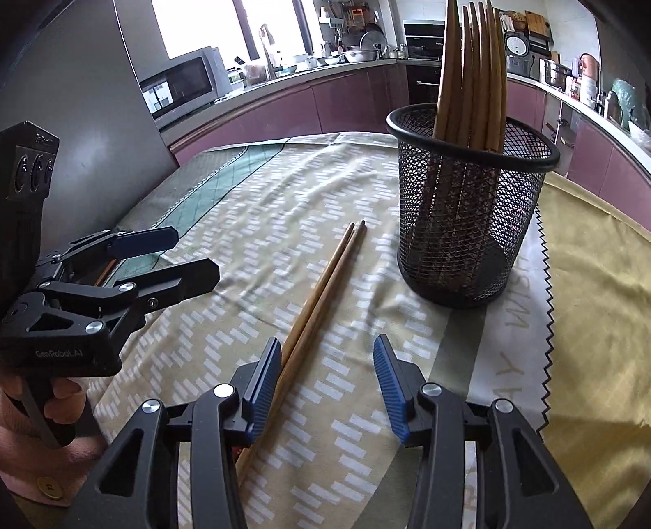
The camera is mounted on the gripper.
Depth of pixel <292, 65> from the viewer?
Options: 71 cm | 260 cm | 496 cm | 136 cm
136 cm
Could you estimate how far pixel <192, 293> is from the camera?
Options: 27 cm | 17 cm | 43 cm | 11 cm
11 cm
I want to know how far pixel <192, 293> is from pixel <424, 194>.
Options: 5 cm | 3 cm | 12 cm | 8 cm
12 cm
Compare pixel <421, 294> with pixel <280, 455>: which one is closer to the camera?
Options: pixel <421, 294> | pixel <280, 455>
pixel <280, 455>
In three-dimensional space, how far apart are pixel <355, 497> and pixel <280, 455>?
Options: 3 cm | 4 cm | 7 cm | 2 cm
4 cm
